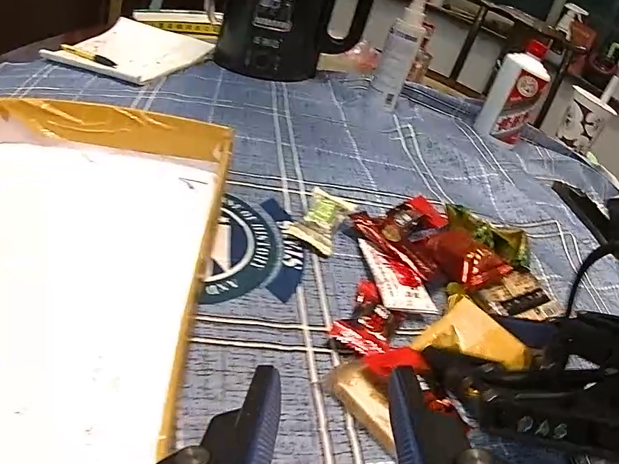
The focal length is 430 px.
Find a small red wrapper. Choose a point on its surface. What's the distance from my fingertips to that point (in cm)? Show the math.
Where the fingertips would meet: at (331, 383), depth ≈ 13.1 cm
Small red wrapper: at (466, 261), depth ≈ 28.9 cm
Ahead = object depth - fingertip depth = 28.9 - 13.1 = 15.8 cm
Right of the fingertips ≈ 9.4 cm
Down from the fingertips ≈ -4.2 cm
Straight-line distance = sqrt(ahead^2 + right^2 + down^2) = sqrt(15.8^2 + 9.4^2 + (-4.2)^2) = 18.9 cm
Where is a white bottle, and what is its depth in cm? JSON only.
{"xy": [400, 50], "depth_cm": 49.5}
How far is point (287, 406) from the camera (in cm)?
20.4
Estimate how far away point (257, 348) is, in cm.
22.4
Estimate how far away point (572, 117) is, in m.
0.617
